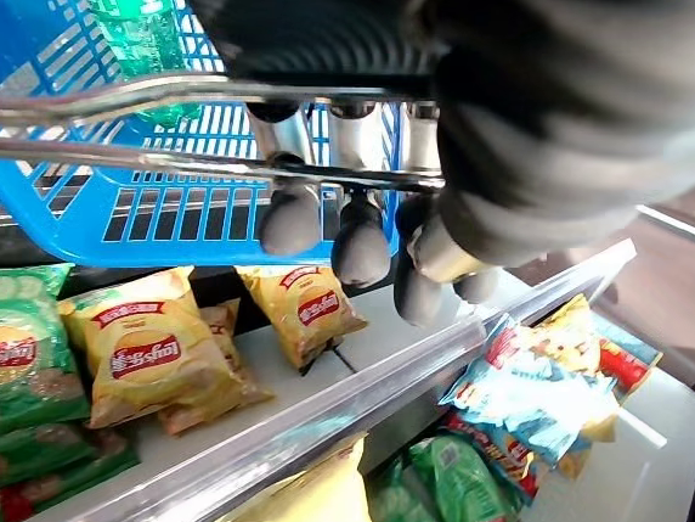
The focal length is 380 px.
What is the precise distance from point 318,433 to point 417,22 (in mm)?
311

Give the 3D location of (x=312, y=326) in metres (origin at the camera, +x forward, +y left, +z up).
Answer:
(0.631, 0.058, -0.112)

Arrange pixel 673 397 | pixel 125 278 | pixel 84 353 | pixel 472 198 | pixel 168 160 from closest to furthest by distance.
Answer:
pixel 472 198
pixel 168 160
pixel 84 353
pixel 125 278
pixel 673 397

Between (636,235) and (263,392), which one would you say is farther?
(636,235)

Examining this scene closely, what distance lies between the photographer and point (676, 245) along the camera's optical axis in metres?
1.084

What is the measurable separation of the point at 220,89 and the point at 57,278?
467 mm

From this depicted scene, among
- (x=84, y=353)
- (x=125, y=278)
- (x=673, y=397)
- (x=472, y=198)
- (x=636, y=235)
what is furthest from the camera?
(x=636, y=235)

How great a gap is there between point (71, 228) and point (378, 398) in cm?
28.5

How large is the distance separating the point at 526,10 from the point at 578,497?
771 millimetres

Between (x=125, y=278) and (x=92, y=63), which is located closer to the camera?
(x=92, y=63)

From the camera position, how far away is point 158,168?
10.5cm

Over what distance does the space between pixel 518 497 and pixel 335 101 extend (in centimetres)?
63.8

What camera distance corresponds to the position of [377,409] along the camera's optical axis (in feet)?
1.181

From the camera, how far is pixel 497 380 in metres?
0.487

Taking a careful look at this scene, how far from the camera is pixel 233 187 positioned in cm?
29.9

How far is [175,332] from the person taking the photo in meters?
0.498

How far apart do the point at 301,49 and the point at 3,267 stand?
1.653ft

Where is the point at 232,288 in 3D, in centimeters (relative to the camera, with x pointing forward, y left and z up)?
(65.8, 19.8, -5.0)

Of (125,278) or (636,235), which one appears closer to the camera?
(125,278)

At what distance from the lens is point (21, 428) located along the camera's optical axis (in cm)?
39.5

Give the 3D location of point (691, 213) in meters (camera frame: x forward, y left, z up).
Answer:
(1.051, -0.975, 0.134)

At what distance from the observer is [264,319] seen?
28.57 inches

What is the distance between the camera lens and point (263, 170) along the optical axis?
0.387 feet
